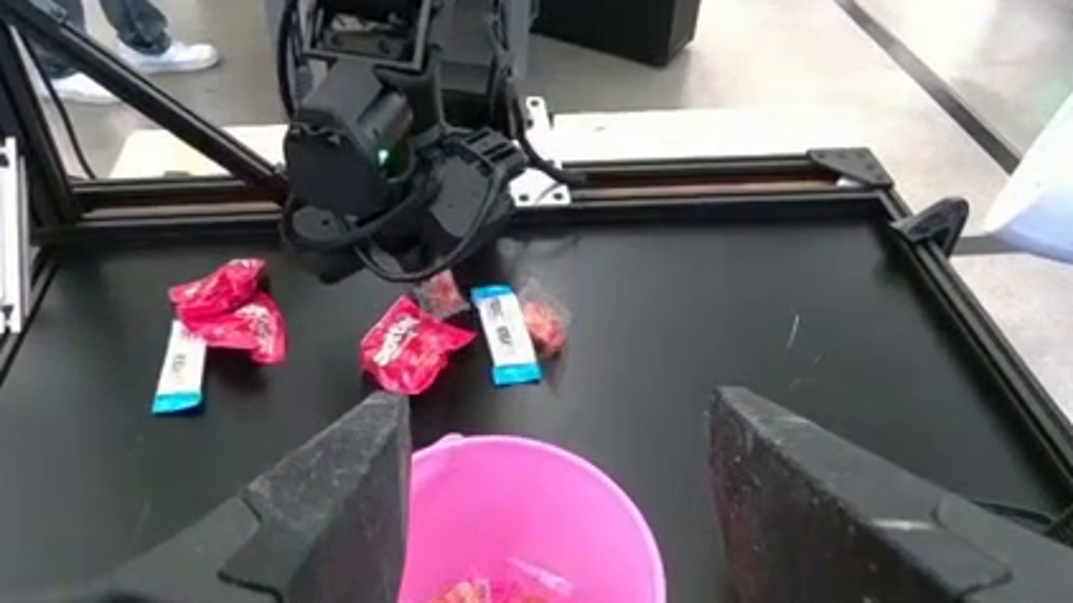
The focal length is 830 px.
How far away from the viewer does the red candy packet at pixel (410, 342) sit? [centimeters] 59.8 cm
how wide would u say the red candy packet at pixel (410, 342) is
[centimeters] 6.4 cm
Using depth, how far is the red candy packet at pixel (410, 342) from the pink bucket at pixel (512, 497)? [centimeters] 20.2 cm
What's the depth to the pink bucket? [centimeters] 42.0 cm
